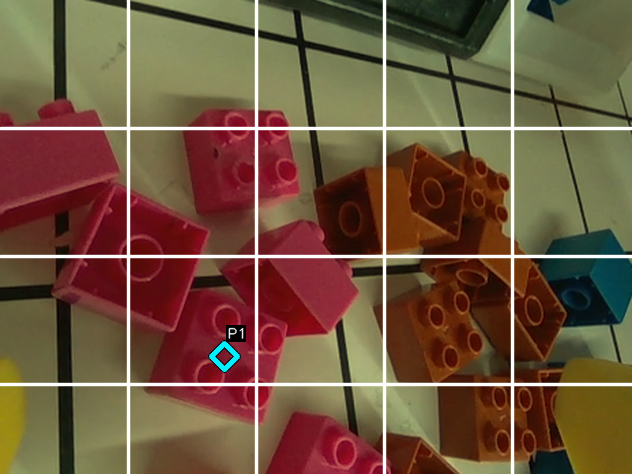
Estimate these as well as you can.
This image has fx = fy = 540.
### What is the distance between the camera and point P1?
157 mm

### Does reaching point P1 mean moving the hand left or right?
left

